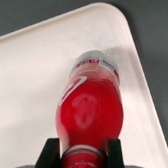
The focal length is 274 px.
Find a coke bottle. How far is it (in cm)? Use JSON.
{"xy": [88, 107], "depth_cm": 18.1}
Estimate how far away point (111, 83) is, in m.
0.213
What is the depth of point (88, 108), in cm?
18.1
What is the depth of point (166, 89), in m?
0.334
